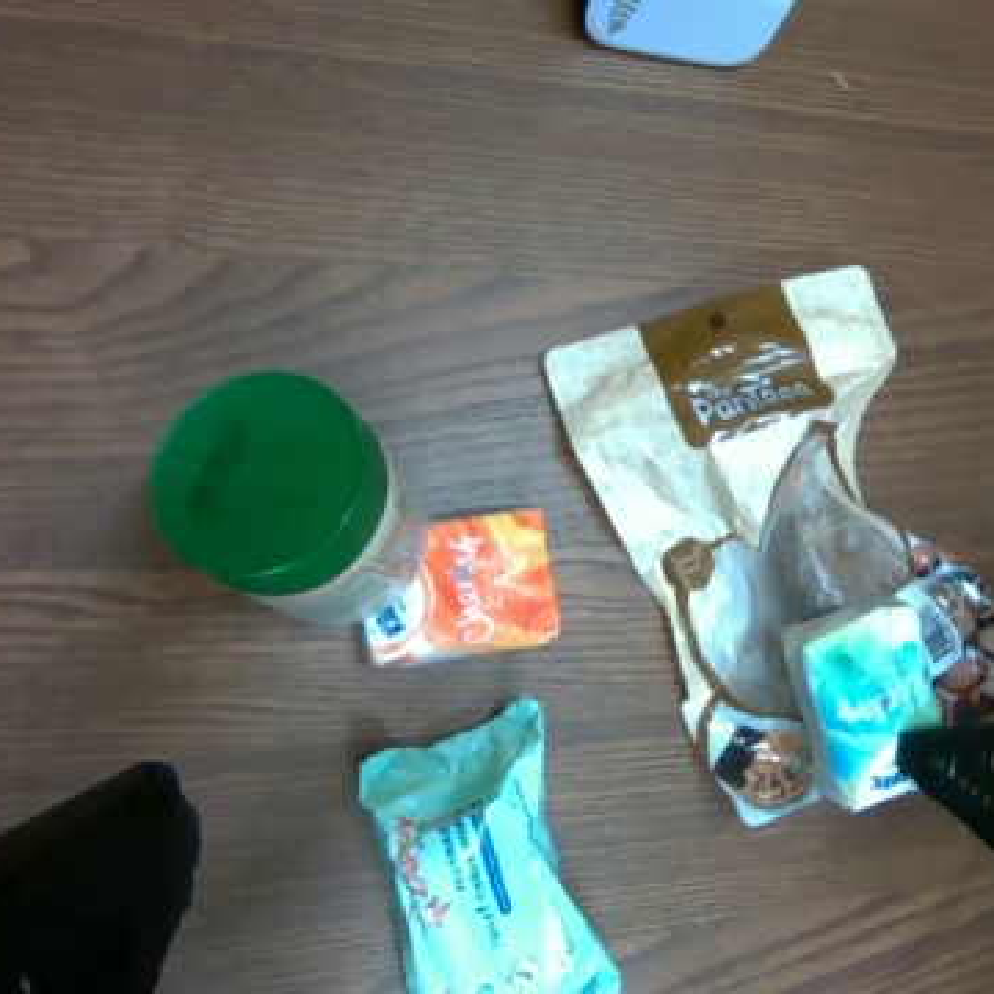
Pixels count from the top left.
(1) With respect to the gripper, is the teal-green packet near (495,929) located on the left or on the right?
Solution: left
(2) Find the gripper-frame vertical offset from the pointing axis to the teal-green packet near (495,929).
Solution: down: 219 millimeters
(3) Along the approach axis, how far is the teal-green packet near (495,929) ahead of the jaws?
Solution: about 158 millimeters
